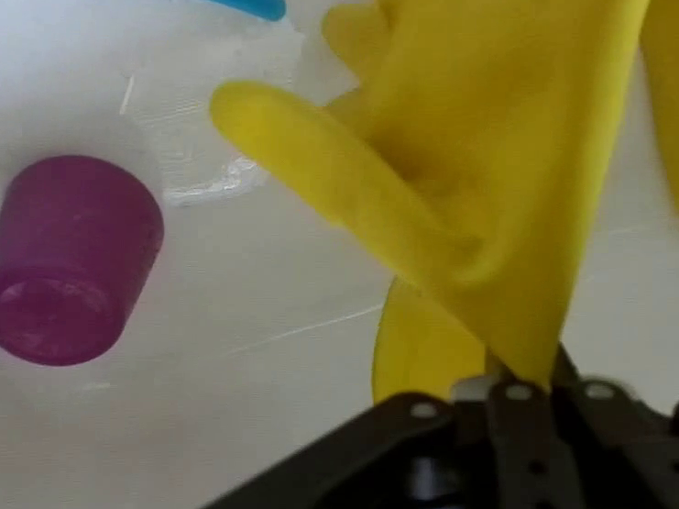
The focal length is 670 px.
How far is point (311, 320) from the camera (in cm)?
40.5
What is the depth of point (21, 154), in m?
0.32
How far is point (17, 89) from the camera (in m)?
0.30
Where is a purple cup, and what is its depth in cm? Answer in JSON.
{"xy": [69, 262], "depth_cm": 27.6}
